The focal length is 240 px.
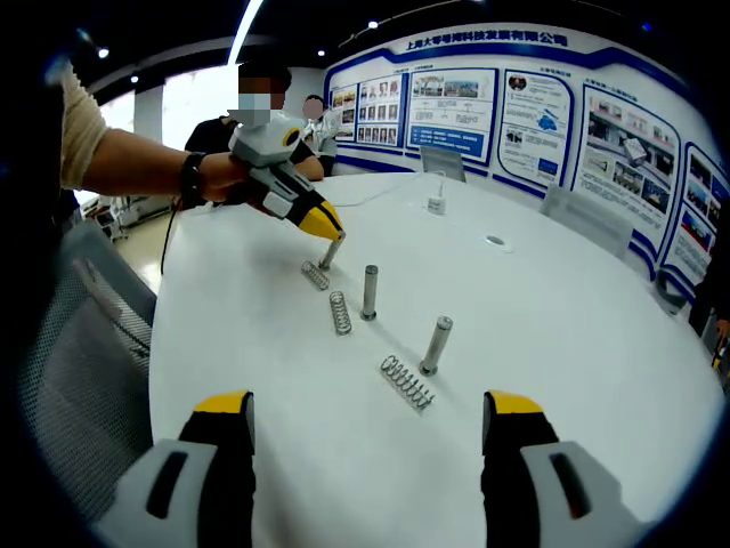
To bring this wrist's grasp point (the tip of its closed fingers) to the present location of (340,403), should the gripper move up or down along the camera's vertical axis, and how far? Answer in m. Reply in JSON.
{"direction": "down", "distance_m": 0.029}

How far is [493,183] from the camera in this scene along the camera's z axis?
1.93 meters

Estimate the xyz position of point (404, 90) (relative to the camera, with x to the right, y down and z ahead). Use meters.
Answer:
(0.440, -2.370, 2.269)

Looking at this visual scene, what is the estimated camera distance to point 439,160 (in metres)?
1.53

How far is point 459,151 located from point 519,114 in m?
0.80

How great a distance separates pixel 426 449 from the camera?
0.440ft

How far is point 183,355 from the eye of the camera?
17.5 centimetres

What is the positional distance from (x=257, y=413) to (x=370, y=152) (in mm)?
3709

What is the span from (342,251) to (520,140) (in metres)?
2.12

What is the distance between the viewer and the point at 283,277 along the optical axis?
0.970ft

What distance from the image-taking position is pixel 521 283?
0.32 meters

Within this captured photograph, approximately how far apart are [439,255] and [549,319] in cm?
19.8

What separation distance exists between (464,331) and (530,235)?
460 mm

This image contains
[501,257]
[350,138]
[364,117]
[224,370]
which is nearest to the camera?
[224,370]

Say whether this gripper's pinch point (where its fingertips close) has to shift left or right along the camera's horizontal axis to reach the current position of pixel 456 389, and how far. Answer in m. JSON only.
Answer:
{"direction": "right", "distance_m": 0.069}

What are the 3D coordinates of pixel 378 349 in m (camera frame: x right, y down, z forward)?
(0.008, 0.061, 0.211)

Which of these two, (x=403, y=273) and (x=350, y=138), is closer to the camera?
(x=403, y=273)

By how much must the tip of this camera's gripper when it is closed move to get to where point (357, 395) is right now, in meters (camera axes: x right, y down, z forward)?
(-0.013, 0.025, 0.045)

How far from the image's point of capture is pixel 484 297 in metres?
0.28

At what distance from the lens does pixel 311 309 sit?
0.25 meters

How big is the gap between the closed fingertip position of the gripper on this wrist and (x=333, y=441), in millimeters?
56

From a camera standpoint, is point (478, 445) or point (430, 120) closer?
point (478, 445)

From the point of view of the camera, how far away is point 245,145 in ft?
0.68

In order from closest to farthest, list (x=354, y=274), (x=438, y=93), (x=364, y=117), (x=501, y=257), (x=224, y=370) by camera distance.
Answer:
(x=224, y=370)
(x=354, y=274)
(x=501, y=257)
(x=438, y=93)
(x=364, y=117)

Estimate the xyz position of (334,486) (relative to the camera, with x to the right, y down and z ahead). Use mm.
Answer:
(-21, 128, 109)

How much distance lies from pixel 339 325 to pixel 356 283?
0.08 meters

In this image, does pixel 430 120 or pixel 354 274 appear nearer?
pixel 354 274
